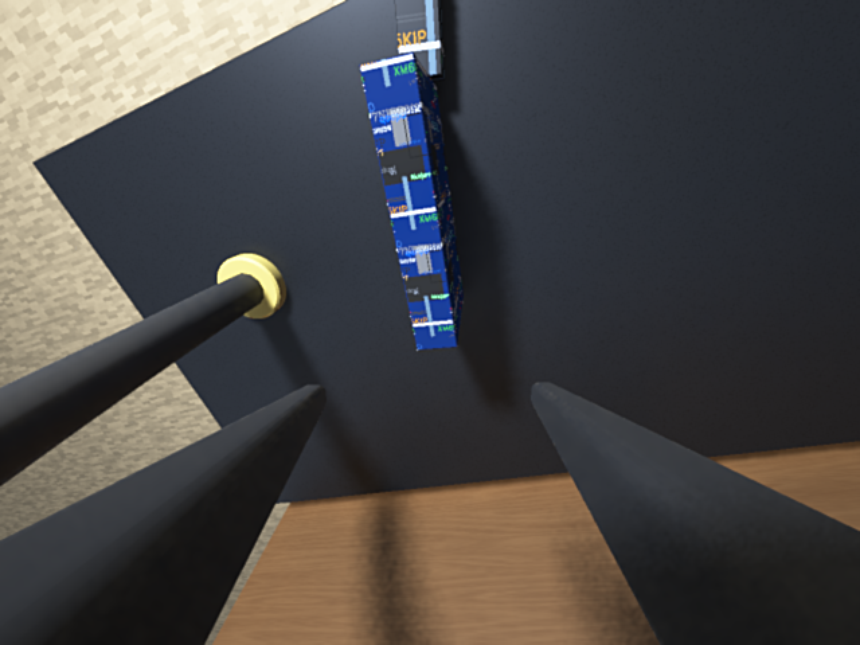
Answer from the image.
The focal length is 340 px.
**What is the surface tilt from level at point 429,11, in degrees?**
0°.

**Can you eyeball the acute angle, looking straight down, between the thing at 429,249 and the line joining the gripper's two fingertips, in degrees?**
81°.

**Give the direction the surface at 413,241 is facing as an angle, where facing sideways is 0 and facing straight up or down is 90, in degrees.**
90°.

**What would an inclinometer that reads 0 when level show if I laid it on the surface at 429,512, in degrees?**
90°.

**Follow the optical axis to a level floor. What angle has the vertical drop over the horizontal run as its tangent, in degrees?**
63°.

